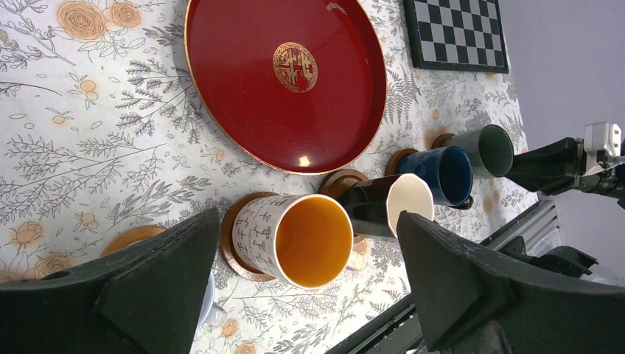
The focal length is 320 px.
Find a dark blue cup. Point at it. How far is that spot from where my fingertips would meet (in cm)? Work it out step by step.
Where the fingertips would meet: at (309, 220), depth ≈ 14.9 cm
Dark blue cup: at (441, 165), depth ≈ 50.8 cm
Ahead = object depth − fingertip depth = 50.8 − 14.9 = 35.9 cm
Right of the fingertips ≈ 20.8 cm
Down from the fingertips ≈ -4.2 cm
Distance = √(ahead² + right² + down²) = √(35.9² + 20.8² + (-4.2)²) = 41.7 cm
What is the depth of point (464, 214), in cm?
63.3
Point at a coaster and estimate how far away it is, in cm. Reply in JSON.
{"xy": [248, 273], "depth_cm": 37.7}
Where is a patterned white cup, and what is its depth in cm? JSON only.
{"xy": [292, 230], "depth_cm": 38.4}
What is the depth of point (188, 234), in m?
0.112
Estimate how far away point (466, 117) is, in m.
0.658
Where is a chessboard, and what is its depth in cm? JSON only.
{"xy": [454, 26], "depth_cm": 62.0}
